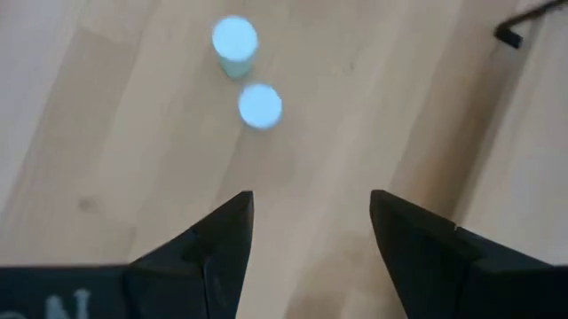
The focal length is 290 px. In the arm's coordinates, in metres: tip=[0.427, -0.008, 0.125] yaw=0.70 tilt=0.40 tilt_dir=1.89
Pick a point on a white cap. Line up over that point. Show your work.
White cap: pixel (259, 100)
Going straight down, the gripper lands at: (271, 182)
Error right in the picture ≈ -0.015 m
Error up in the picture ≈ 0.055 m
Picture right, in the arm's axes = (cos(yaw), sin(yaw)) = (cos(0.70), sin(0.70)) = (0.765, 0.644)
Picture up, in the arm's axes = (-sin(yaw), cos(yaw)) = (-0.644, 0.765)
Move = error right × picture right + error up × picture up = -0.015 × (0.765, 0.644) + 0.055 × (-0.644, 0.765) = (-0.047, 0.032) m
Goal = tip + move = (0.427, -0.008) + (-0.047, 0.032) = (0.380, 0.024) m
Distance to move = √((-0.047)² + 0.032²) = 0.057 m
Lined up before the move (within 0.02 m)? 0.057 ≥ 0.02, so no
